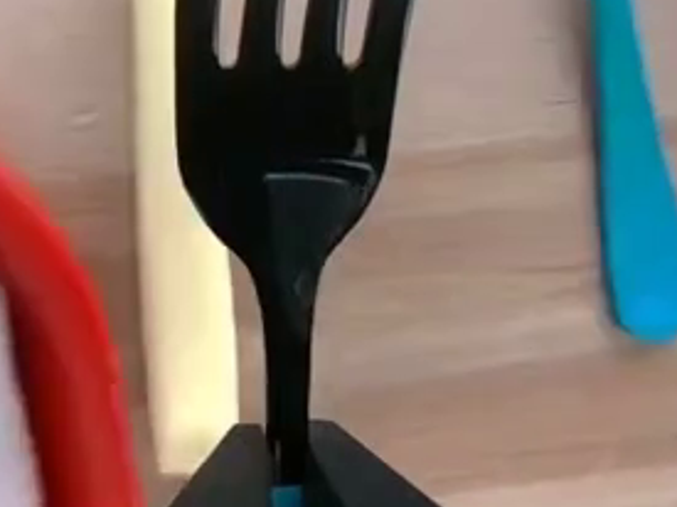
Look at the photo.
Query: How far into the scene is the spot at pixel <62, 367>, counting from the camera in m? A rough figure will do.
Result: Roughly 0.14 metres.
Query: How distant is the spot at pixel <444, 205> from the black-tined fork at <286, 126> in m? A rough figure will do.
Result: Roughly 0.09 metres.
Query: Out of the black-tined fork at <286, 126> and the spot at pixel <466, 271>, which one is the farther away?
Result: The spot at pixel <466, 271>.
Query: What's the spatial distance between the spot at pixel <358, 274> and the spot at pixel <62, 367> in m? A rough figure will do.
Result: Roughly 0.07 metres.
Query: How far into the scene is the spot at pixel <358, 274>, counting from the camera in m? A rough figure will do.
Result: Roughly 0.18 metres.
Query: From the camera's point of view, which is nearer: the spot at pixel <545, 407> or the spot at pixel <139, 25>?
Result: The spot at pixel <139, 25>.
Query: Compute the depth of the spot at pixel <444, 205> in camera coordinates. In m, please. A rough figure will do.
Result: Roughly 0.18 metres.
